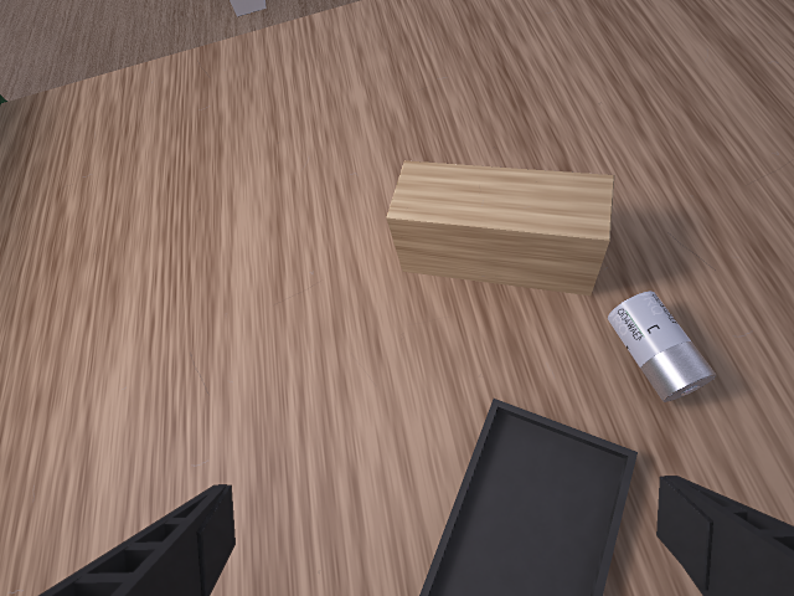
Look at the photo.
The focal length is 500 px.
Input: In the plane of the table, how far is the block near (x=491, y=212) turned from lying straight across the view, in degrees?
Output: 14°
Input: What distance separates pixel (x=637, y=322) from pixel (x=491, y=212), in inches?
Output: 4 inches
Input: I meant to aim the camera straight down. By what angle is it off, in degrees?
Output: 30°
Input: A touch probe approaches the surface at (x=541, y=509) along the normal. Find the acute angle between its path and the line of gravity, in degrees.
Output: 0°
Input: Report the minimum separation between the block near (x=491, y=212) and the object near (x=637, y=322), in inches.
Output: 1 inch
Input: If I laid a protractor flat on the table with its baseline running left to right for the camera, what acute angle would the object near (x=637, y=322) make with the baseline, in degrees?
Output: 70°
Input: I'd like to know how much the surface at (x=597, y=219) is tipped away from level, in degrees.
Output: 0°
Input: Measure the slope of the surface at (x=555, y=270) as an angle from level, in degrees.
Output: 90°
